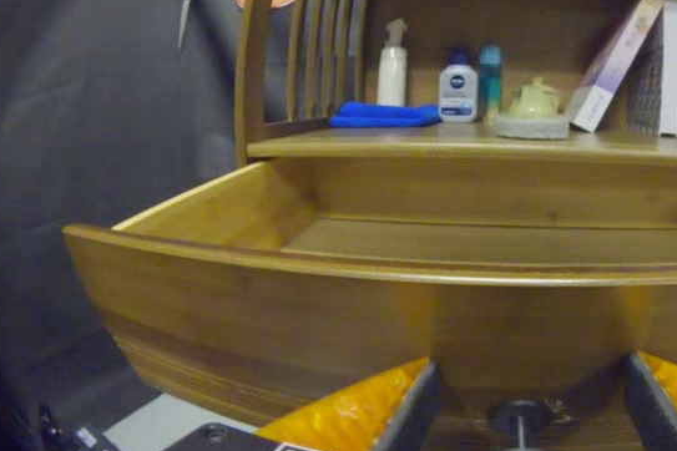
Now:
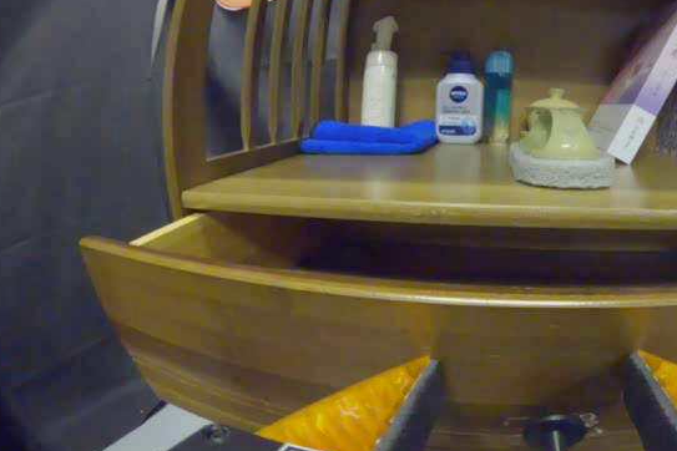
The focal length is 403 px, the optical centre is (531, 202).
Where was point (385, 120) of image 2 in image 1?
[397, 102]
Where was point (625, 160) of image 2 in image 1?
[587, 128]
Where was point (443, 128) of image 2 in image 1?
[444, 110]
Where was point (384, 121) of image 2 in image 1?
[396, 103]
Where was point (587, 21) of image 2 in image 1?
[565, 21]
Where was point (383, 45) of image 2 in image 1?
[394, 42]
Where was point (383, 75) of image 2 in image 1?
[395, 67]
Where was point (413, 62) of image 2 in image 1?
[420, 57]
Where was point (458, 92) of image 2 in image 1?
[456, 80]
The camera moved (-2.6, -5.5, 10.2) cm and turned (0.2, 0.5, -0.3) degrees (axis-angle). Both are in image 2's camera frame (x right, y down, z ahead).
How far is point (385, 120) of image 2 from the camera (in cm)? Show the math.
Same point in image 1: (397, 102)
Lens distortion: too large to triangulate
Depth ≈ 48.2 cm
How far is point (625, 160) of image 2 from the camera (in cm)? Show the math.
Same point in image 1: (587, 128)
Lens distortion: too large to triangulate
Depth ≈ 39.7 cm
